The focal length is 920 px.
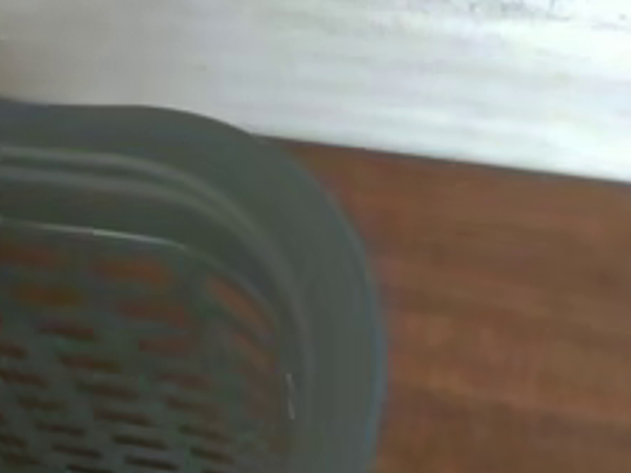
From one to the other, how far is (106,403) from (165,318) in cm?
8.7

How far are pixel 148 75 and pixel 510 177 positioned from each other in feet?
0.752

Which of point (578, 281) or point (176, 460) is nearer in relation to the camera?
point (176, 460)

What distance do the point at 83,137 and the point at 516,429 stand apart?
310mm

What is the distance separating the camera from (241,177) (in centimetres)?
22.1

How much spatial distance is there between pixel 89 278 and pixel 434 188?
318mm

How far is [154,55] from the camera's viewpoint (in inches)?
22.03

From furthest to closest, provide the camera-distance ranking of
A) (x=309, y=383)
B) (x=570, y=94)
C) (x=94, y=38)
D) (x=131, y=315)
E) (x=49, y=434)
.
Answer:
(x=94, y=38)
(x=570, y=94)
(x=49, y=434)
(x=131, y=315)
(x=309, y=383)

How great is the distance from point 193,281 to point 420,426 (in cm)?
25.3

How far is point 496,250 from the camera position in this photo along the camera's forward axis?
52.7 centimetres

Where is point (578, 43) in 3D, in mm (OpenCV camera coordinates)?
(133, -96, 462)

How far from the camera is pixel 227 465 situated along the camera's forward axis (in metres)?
0.381

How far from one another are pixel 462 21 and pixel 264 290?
0.966ft

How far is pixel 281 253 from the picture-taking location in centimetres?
20.8

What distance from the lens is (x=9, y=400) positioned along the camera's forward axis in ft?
1.219

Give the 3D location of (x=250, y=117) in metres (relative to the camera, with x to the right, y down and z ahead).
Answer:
(-0.040, -0.074, 0.587)

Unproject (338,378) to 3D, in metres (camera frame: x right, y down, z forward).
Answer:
(0.005, 0.029, 0.189)

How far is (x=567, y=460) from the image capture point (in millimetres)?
456

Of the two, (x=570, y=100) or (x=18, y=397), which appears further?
(x=570, y=100)

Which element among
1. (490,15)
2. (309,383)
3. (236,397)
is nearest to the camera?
(309,383)

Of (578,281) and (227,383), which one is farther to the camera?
(578,281)

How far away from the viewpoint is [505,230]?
1.749 ft

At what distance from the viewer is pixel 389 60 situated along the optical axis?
511 millimetres
